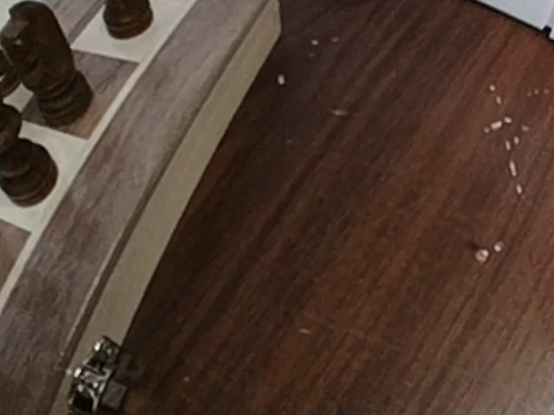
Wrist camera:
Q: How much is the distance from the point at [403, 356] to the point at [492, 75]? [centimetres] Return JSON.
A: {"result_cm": 10.7}
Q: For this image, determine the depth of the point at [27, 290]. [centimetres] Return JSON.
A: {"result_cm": 12.6}
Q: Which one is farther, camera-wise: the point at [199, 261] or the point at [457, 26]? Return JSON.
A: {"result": "point at [457, 26]"}
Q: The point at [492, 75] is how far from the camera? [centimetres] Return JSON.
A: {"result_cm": 17.7}
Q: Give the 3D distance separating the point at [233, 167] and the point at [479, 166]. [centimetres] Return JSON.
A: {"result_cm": 7.7}
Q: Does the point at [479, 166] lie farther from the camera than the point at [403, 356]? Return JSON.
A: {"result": true}
